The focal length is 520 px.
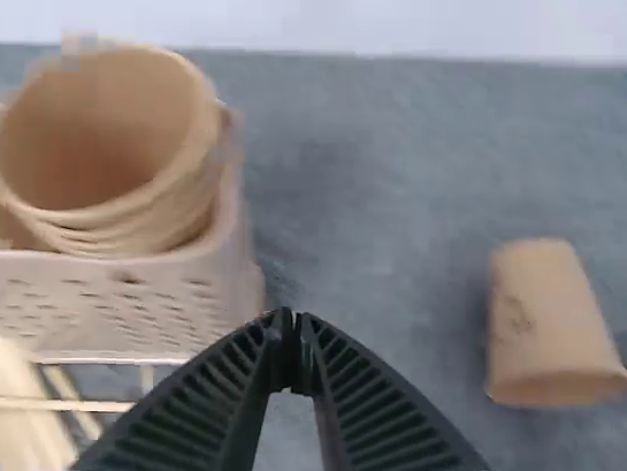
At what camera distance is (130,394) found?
32.1 cm

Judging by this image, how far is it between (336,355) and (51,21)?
467mm

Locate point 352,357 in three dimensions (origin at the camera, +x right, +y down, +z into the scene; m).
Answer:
(0.009, 0.027, 0.112)

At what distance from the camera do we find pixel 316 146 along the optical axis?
409mm

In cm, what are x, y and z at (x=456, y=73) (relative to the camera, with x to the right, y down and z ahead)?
(12.3, -14.0, 44.6)

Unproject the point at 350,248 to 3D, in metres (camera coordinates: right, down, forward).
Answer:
(0.026, 0.009, 0.365)

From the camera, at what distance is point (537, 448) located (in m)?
0.303

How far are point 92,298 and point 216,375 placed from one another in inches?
5.75

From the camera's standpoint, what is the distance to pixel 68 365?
1.082ft

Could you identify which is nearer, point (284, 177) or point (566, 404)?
point (566, 404)

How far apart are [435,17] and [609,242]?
0.231 m

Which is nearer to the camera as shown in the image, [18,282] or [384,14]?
[18,282]

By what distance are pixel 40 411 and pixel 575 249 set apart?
1.194 ft

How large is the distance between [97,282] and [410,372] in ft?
0.647

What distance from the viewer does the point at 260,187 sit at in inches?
15.42

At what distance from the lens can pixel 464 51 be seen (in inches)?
18.43

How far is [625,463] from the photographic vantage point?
0.299 m

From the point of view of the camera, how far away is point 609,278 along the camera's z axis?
35.2 centimetres

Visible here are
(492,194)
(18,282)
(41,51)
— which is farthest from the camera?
(41,51)

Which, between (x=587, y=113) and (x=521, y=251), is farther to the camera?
(x=587, y=113)

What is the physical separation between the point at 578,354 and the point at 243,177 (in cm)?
25.5

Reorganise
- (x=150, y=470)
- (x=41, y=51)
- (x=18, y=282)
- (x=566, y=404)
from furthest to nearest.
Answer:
(x=41, y=51)
(x=566, y=404)
(x=18, y=282)
(x=150, y=470)

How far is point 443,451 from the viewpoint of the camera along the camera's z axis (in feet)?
0.281
